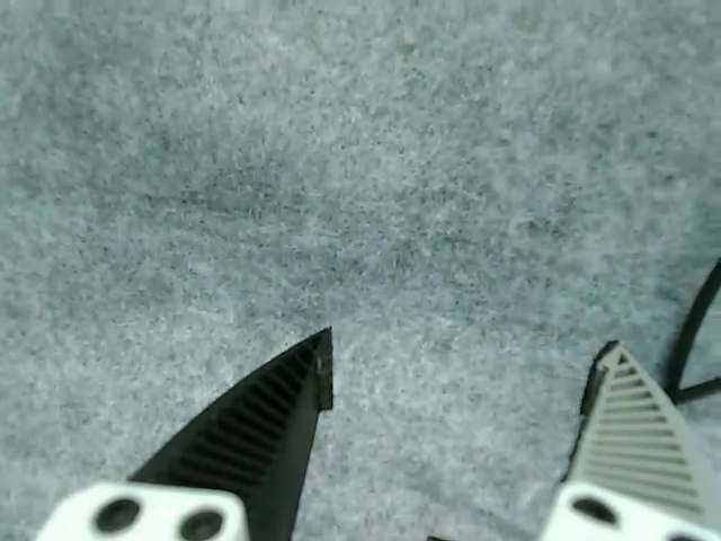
<question>Compute the depth of pixel (x=667, y=154) in camera coordinates. Use m. Tell me briefly.</question>
<answer>Estimated at 0.124 m.</answer>
<question>depth check: pixel (x=232, y=428) beyond pixel (x=276, y=290)? (yes/no)</question>
<answer>No.</answer>
<question>Taking 0.3 m as the threshold, is pixel (x=345, y=238) beyond it from the camera? (yes/no)</question>
<answer>No.</answer>
